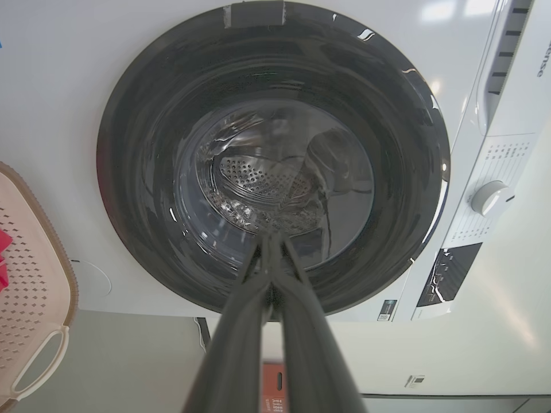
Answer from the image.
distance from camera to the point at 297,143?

0.432 m.

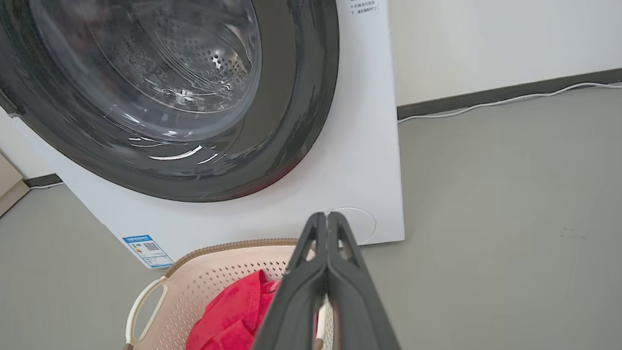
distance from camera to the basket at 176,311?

0.530 m.

